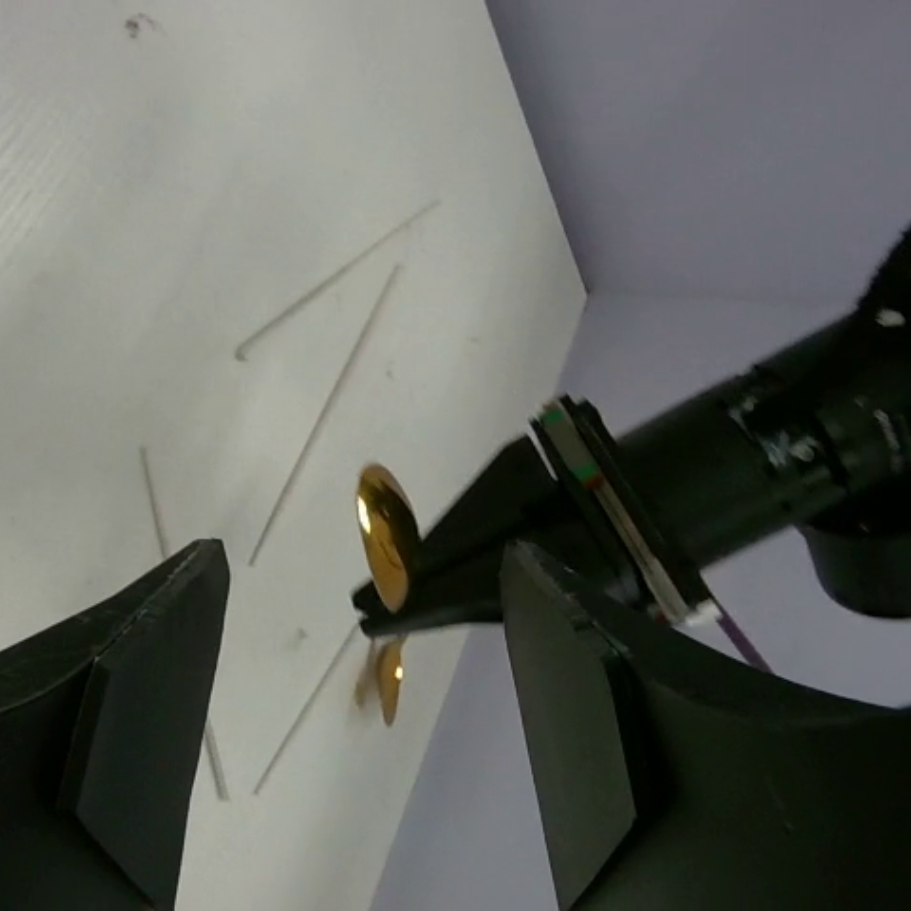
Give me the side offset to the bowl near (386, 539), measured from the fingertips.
Estimate: 0.7 cm right.

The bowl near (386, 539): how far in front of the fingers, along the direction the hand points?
Roughly 4.2 cm.

